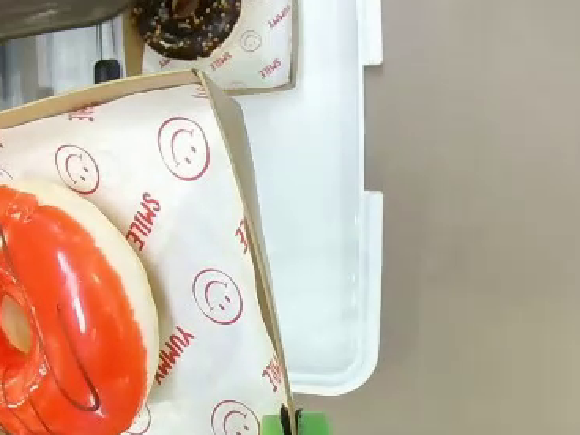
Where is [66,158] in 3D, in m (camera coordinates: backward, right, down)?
(-0.160, -0.065, -0.018)

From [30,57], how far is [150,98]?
1.306 ft

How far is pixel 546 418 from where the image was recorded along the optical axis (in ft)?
1.58

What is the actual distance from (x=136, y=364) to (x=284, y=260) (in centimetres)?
34.2

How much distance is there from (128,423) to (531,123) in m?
0.40

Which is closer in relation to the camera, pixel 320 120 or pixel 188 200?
pixel 188 200

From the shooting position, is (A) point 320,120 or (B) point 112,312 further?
(A) point 320,120

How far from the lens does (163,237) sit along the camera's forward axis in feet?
0.52

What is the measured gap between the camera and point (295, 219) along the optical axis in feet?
1.56

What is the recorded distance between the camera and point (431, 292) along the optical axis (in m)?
0.48

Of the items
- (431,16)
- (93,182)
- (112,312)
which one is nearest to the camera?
(112,312)

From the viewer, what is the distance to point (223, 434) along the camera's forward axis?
0.17 meters

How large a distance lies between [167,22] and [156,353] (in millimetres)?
359

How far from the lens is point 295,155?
0.47 metres

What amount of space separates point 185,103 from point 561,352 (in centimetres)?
44.7

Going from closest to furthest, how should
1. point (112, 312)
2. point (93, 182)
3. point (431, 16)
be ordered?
point (112, 312) → point (93, 182) → point (431, 16)

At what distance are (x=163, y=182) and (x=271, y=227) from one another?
0.33 meters

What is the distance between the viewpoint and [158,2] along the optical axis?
44.2cm

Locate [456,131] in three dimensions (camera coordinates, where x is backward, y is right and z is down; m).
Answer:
(-0.450, 0.135, -0.071)

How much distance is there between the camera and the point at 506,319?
1.547 ft

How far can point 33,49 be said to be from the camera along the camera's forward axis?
472mm

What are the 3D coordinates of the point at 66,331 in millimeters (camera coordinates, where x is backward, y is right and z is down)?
(-136, -57, 29)
